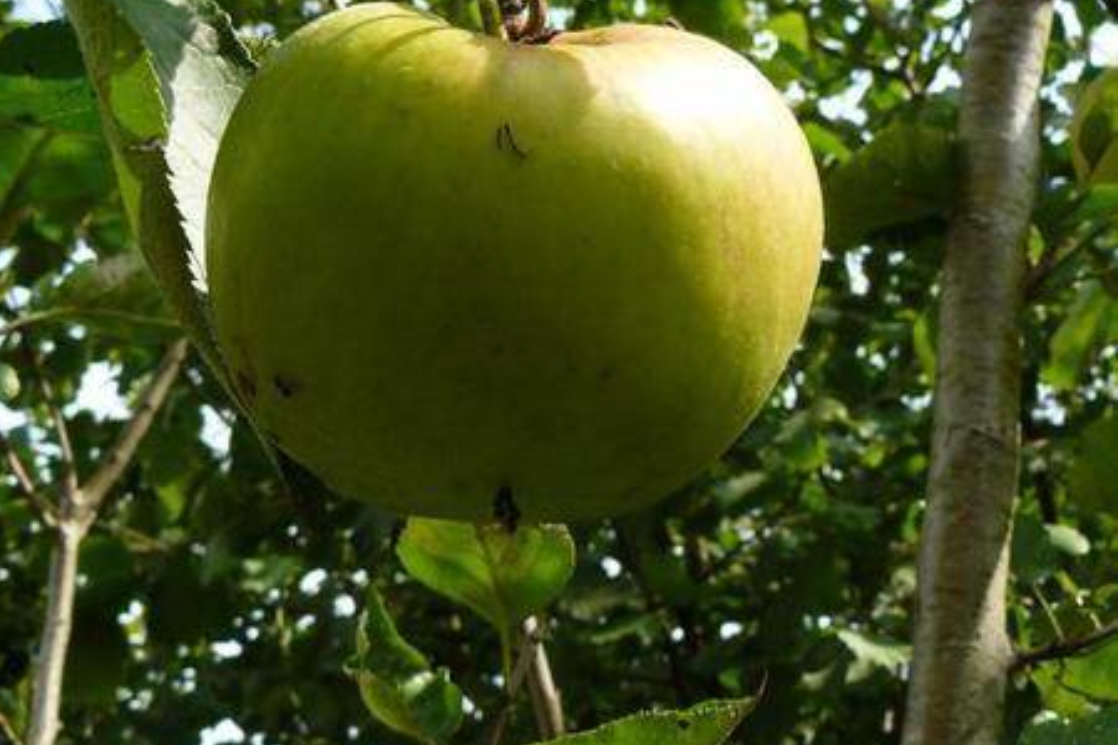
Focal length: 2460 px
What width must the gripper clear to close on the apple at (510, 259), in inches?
about 3.2 inches
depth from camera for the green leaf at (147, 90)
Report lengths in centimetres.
about 35.2 centimetres
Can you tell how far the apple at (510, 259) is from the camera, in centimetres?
about 31.7 centimetres
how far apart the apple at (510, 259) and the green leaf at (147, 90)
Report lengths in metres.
about 0.067 metres
